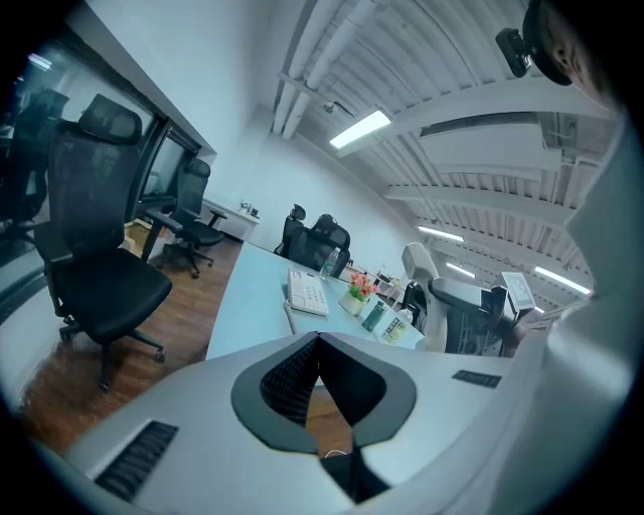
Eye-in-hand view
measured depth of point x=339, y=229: 1.14 metres
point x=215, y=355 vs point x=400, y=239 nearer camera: Point x=215, y=355
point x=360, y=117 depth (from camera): 1.60 metres
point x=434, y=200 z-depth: 2.73 metres
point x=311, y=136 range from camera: 2.74 metres
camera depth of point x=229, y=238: 2.72 metres
